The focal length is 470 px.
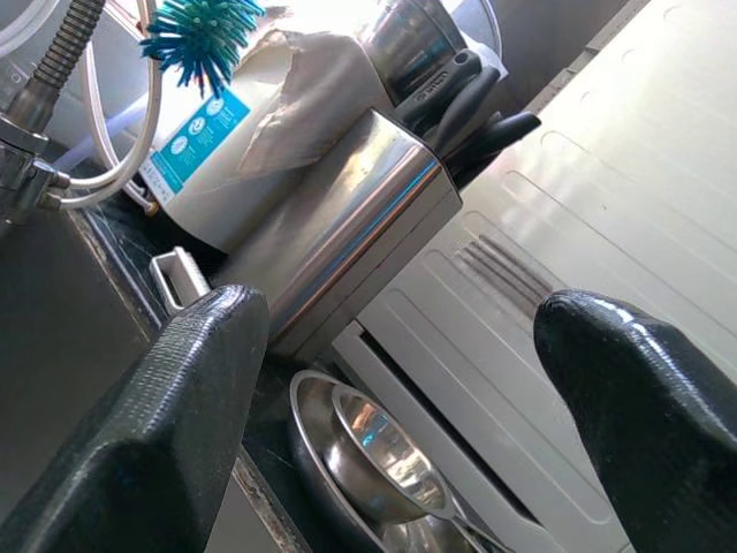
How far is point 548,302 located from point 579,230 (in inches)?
23.55

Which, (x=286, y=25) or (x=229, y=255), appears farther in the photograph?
(x=229, y=255)

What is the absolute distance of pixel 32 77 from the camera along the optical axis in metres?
0.235

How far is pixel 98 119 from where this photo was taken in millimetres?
353

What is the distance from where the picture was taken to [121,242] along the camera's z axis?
1.211ft

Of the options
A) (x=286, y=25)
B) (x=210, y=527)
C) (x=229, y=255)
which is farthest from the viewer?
(x=229, y=255)

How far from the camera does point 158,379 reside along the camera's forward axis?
6.2 cm

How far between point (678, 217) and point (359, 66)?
1.552ft

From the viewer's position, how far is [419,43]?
0.432 metres

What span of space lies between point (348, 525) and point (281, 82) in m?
0.357

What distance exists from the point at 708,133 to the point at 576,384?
2.339 ft

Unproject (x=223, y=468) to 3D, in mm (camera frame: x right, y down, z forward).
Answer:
(-24, 32, 76)

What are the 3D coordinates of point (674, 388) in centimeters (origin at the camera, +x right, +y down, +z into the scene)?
(4.2, 1.6, 6.2)

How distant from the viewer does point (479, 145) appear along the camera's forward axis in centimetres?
44.6

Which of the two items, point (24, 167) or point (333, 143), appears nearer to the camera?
point (24, 167)

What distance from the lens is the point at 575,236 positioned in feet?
2.073

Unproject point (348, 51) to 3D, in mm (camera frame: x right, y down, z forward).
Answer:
(-18, -200, 409)

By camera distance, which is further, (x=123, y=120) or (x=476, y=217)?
(x=476, y=217)

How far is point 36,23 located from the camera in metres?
0.338

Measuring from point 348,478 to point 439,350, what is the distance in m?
0.363

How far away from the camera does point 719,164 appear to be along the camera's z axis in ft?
1.975

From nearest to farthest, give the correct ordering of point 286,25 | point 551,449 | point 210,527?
point 210,527
point 286,25
point 551,449
